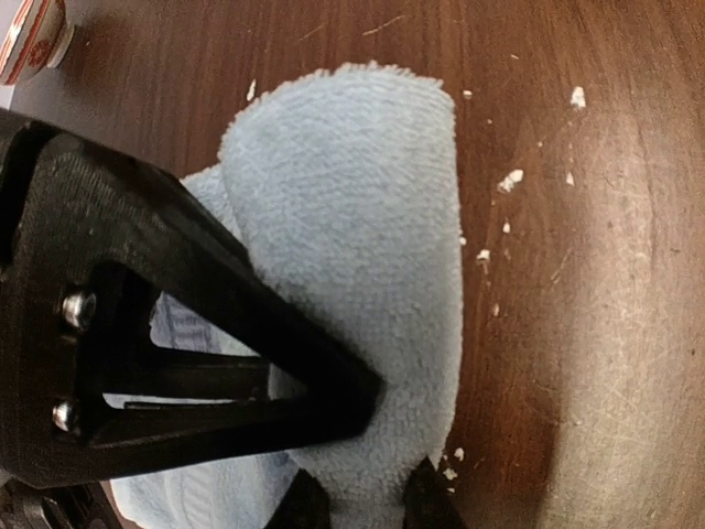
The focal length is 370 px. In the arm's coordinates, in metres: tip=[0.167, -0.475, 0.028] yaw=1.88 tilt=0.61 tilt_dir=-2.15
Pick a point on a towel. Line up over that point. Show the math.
Towel: at (334, 181)
Where the gripper would land: (365, 467)
Offset right in the picture ≈ 0.004 m
Offset up in the picture ≈ 0.071 m
Picture right, in the arm's axes = (cos(yaw), sin(yaw)) = (cos(1.88), sin(1.88)) = (-0.304, 0.953)
Picture up, in the arm's axes = (-sin(yaw), cos(yaw)) = (-0.953, -0.304)
Move = offset right × picture right + offset up × picture up = 0.004 × (-0.304, 0.953) + 0.071 × (-0.953, -0.304) = (-0.069, -0.018) m
Goal = tip + move = (0.167, -0.475) + (-0.069, -0.018) = (0.098, -0.493) m
Distance to move = √((-0.069)² + (-0.018)²) = 0.071 m
Lined up to begin with (within 0.02 m)? 0.071 ≥ 0.02, so no
